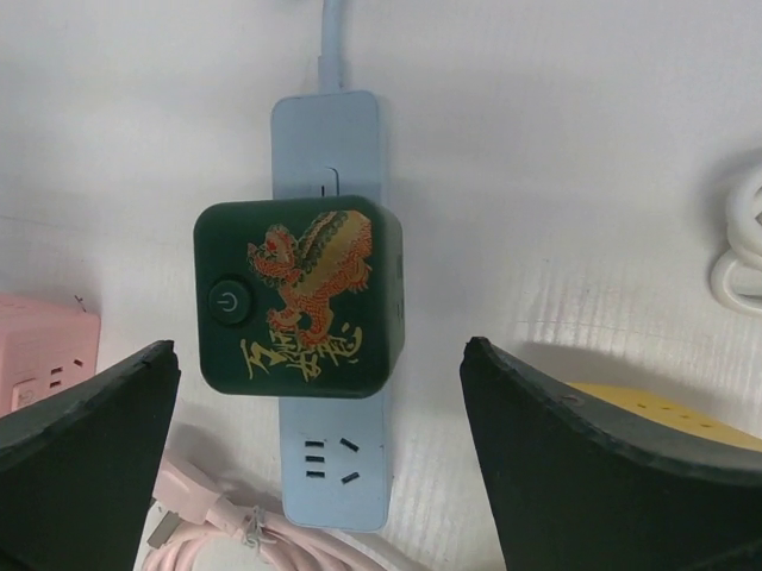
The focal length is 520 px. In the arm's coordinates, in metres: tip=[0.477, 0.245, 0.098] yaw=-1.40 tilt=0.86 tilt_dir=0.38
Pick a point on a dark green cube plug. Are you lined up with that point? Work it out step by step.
Dark green cube plug: at (300, 297)
Spot straight below the gripper: (317, 344)
Gap right in the image ≈ -0.003 m
Gap up in the image ≈ 0.014 m
Image right, in the arm's axes = (cos(yaw), sin(yaw)) = (cos(-1.40), sin(-1.40)) = (0.170, -0.985)
Image up, in the arm's axes = (-sin(yaw), cos(yaw)) = (0.985, 0.170)
Move = gap right × image right + gap up × image up = -0.003 × (0.170, -0.985) + 0.014 × (0.985, 0.170) = (0.013, 0.005) m
New position = tip + move = (0.477, 0.245) + (0.013, 0.005) = (0.490, 0.250) m
Distance to move = √(0.013² + 0.005²) = 0.014 m
Lined up (within 0.02 m)? 0.014 < 0.02, so yes
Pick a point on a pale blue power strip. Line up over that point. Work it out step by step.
Pale blue power strip: at (330, 476)
Spot straight below the gripper: (317, 344)
Gap right in the image ≈ -0.010 m, ignoring height (the point only appears right of the landing spot because of the viewpoint)
Gap up in the image ≈ -0.062 m
Image right, in the arm's axes = (cos(yaw), sin(yaw)) = (cos(-1.40), sin(-1.40)) = (0.170, -0.985)
Image up, in the arm's axes = (-sin(yaw), cos(yaw)) = (0.985, 0.170)
Move = gap right × image right + gap up × image up = -0.010 × (0.170, -0.985) + (-0.062) × (0.985, 0.170) = (-0.063, -0.001) m
New position = tip + move = (0.477, 0.245) + (-0.063, -0.001) = (0.414, 0.244) m
Distance to move = √((-0.063)² + (-0.001)²) = 0.063 m
Lined up already (within 0.02 m)? 0.063 ≥ 0.02, so no
